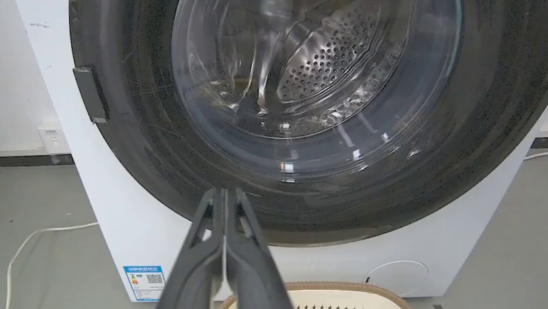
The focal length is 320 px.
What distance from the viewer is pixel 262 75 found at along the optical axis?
418mm

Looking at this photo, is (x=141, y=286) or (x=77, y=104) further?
(x=141, y=286)

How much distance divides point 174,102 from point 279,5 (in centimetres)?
16.1

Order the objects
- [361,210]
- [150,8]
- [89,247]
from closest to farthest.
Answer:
[150,8], [361,210], [89,247]

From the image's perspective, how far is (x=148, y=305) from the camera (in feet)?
2.004

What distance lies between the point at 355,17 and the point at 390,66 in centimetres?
7.6

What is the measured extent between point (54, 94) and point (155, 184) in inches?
6.26

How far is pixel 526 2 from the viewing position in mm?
318

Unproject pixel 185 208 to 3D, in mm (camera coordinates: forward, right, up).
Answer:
(411, -118, -72)

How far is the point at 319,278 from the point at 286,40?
40.1 cm

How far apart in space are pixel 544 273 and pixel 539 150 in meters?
0.536

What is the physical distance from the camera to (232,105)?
0.425 meters

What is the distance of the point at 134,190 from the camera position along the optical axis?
0.434m

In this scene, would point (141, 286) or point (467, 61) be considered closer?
point (467, 61)

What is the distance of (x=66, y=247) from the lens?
0.734 meters

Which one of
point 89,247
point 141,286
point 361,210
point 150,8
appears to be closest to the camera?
point 150,8

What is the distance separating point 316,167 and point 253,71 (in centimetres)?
15.3

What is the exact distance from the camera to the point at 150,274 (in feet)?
1.759

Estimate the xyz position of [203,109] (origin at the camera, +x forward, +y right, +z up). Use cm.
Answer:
(40.7, -9.1, 5.7)

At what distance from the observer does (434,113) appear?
0.401m

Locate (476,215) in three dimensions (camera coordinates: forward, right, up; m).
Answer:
(0.514, 0.304, -0.093)

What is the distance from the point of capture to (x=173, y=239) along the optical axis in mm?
491

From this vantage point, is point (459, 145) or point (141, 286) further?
point (141, 286)
